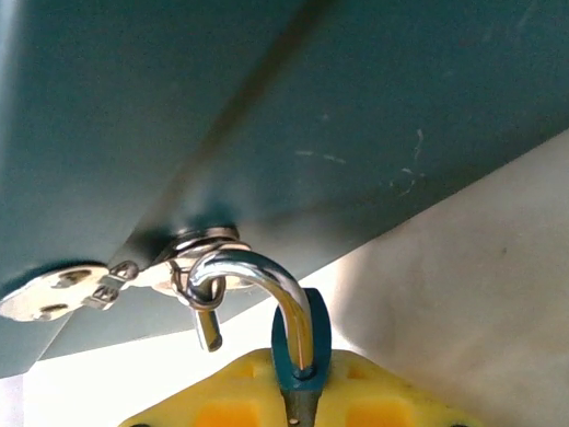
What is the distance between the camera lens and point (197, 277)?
71 millimetres

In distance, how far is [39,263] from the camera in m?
0.066

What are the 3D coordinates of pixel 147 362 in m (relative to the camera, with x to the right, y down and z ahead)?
(-0.068, 0.075, 0.216)

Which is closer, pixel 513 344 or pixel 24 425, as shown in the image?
pixel 513 344

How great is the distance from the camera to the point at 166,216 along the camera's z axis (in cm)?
6.3

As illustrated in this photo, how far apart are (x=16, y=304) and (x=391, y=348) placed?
0.240ft

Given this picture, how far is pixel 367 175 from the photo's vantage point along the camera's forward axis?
6.7cm

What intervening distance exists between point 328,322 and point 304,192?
27 mm

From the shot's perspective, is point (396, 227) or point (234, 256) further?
point (396, 227)

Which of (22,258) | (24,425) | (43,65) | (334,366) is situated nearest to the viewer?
(43,65)

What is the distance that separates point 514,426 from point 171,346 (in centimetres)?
15.1

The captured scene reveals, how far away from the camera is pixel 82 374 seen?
326 mm

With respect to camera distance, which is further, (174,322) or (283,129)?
(174,322)

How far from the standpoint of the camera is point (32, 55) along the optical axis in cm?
3.4

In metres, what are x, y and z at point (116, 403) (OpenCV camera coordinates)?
(-0.100, 0.113, 0.258)

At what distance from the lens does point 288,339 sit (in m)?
0.076

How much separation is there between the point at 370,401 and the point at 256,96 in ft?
0.175

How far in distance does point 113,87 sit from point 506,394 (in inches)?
3.09

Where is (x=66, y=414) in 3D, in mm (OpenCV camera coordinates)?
(-187, 172, 371)

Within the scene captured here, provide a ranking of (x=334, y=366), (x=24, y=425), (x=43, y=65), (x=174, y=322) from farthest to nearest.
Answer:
(x=24, y=425)
(x=174, y=322)
(x=334, y=366)
(x=43, y=65)

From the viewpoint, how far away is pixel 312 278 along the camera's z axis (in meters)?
0.116

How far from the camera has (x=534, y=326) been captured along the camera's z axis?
7.1 centimetres

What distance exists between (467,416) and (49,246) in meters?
0.067
